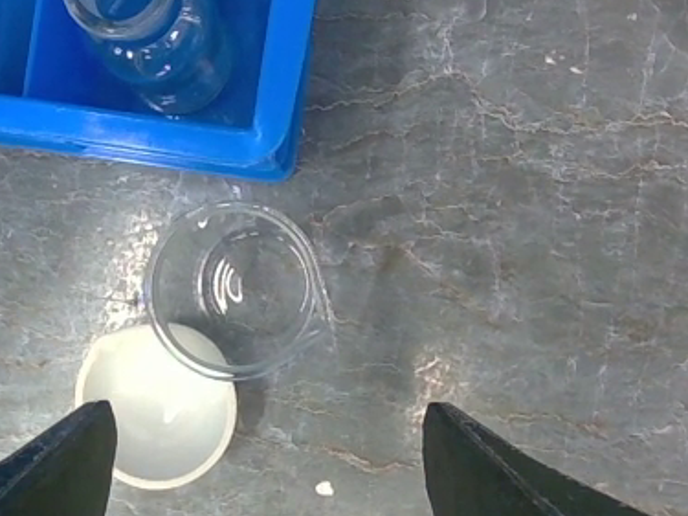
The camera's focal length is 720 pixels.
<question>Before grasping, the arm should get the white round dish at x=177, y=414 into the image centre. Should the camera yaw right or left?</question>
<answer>Left</answer>
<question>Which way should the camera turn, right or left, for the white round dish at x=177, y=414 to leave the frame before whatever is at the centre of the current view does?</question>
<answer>Right</answer>
